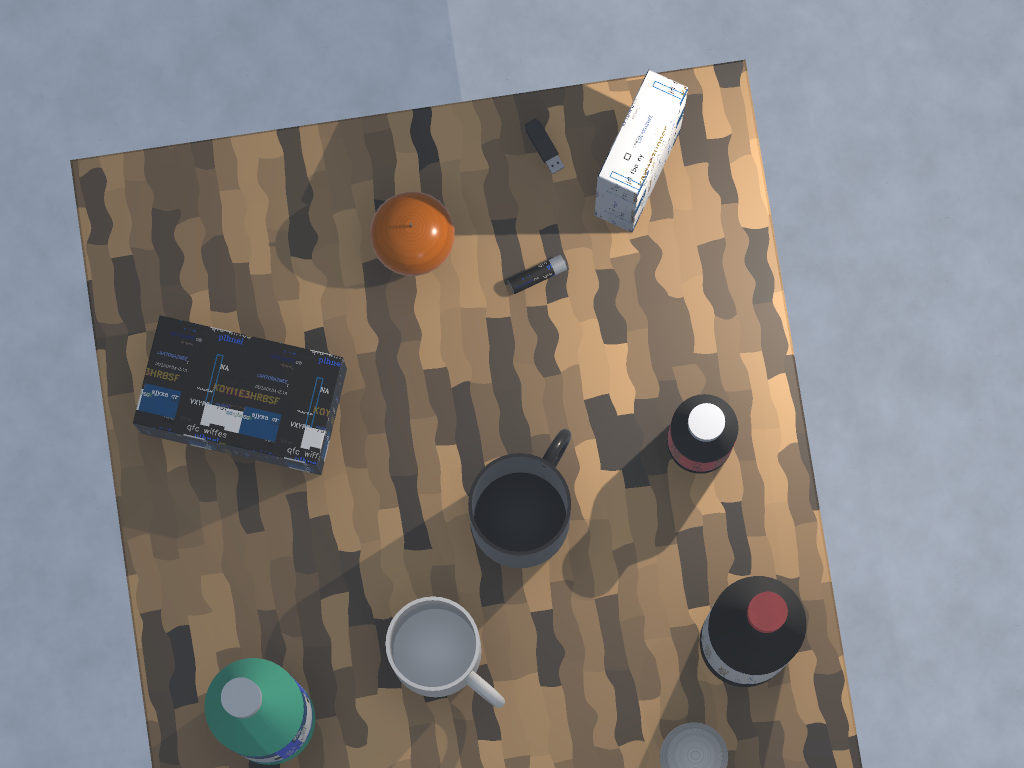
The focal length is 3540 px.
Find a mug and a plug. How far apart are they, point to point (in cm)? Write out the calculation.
Mug: pixel (437, 649), depth ≈ 297.5 cm
Plug: pixel (544, 145), depth ≈ 303.4 cm
Gap across the image ≈ 43.7 cm
Depth gap = 303.4 - 297.5 = 5.9 cm
Distance = √(gap across the image² + depth gap²) = √(43.7² + 5.9²) = 44.1 cm
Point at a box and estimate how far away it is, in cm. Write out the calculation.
Position in the image: (240, 395)
Opposite edges: (145, 373), (334, 416)
Size in the image = √((334 - 145)² + (416 - 373)²) = 194 px
Physical size ≈ 16.2 cm
Distance from the camera = focal length × physical size / size in the image = 3540 × 16.2 / 194 = 295.6 cm
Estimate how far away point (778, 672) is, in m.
2.934
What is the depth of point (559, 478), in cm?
289.5
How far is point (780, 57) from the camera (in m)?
4.015
